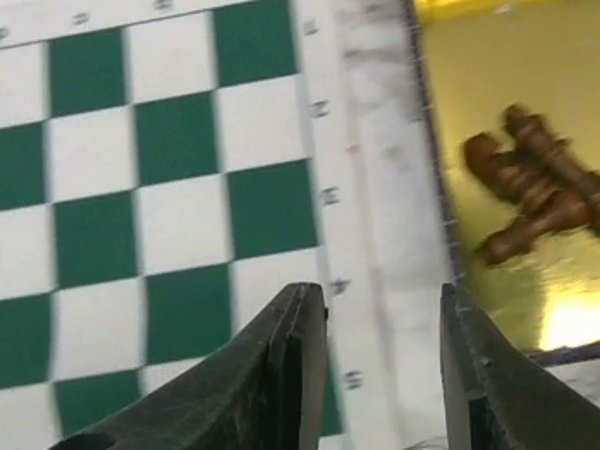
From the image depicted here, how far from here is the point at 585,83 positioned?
0.286m

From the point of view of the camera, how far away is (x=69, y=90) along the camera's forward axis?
336 mm

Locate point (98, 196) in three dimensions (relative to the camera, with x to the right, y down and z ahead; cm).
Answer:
(-8.2, -1.2, 32.4)

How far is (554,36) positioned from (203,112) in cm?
14.9

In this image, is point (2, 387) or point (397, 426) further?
point (2, 387)

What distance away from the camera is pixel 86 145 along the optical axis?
0.329 meters

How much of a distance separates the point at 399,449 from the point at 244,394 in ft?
0.664

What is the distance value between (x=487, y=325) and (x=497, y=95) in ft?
0.651

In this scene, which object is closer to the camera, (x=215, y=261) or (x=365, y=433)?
(x=365, y=433)

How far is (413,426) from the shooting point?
28.0 cm

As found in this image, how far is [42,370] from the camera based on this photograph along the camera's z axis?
0.314 metres

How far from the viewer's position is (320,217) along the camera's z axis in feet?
0.990

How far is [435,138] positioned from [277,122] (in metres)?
0.089

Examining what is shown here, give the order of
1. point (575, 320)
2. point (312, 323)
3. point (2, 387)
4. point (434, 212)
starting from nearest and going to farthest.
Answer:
point (312, 323), point (575, 320), point (434, 212), point (2, 387)

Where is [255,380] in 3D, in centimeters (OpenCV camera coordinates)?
(-0.5, 2.0, 9.6)

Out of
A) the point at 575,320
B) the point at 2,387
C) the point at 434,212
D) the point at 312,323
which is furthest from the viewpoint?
the point at 2,387

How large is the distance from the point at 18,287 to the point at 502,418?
0.279 metres

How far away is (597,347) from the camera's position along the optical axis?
0.232m

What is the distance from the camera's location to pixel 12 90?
1.123 feet

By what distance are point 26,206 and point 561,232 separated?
8.64 inches

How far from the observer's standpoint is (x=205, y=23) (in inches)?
12.97

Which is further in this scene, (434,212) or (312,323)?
(434,212)

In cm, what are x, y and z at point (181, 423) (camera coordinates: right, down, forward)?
(-1.2, 2.1, 8.3)
